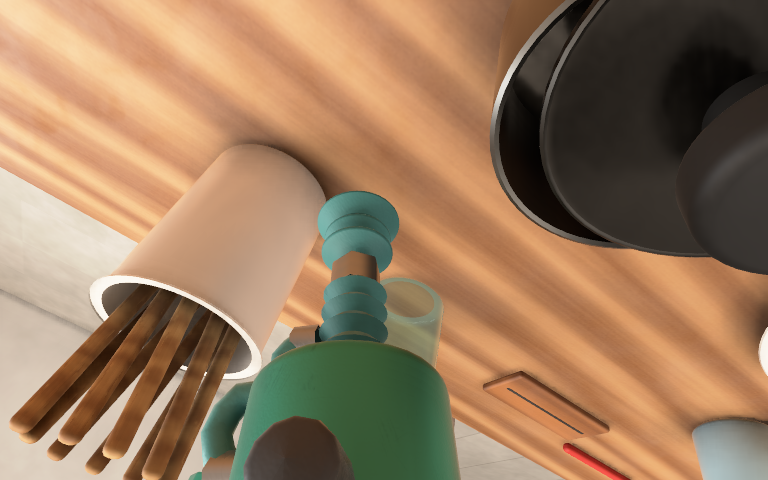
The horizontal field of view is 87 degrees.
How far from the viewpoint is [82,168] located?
12.64 inches

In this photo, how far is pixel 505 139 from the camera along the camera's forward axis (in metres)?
0.158

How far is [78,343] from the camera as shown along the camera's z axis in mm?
2415

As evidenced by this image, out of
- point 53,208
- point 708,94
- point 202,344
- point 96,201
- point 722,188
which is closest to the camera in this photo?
point 722,188

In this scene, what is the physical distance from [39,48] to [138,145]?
7.5cm

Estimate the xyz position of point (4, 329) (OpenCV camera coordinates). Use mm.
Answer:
(-2104, 496, 2255)

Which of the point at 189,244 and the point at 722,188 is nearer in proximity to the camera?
the point at 722,188

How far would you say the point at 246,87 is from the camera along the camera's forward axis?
0.787 feet

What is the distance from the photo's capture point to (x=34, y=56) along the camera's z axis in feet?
0.844

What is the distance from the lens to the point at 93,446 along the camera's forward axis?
2.224 metres

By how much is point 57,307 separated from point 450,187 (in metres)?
2.864

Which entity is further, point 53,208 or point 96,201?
point 53,208

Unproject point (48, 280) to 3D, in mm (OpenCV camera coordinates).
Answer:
(-1757, 212, 2129)

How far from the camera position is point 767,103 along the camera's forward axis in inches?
3.12

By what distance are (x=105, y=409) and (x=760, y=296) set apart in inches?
15.28

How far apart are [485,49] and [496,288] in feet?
0.584

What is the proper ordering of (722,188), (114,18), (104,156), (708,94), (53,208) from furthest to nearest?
(53,208) > (104,156) > (114,18) > (708,94) > (722,188)

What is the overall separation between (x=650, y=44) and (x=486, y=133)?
0.126 m

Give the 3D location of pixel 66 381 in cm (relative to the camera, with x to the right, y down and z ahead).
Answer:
(-13.1, 5.8, 16.8)

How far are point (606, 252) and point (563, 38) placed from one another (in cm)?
14.5

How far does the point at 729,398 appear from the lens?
345 mm

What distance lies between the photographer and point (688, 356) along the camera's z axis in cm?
31.9

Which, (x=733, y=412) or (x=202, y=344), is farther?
(x=733, y=412)
